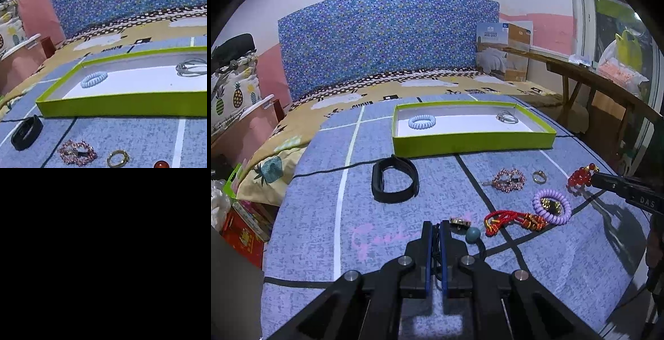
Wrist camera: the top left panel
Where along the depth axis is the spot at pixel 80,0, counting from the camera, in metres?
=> roughly 1.54 metres
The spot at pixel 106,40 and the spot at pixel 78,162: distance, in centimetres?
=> roughly 93 centimetres
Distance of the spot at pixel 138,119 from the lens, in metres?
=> roughly 0.23 metres
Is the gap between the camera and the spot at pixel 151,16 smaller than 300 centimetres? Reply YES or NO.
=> YES
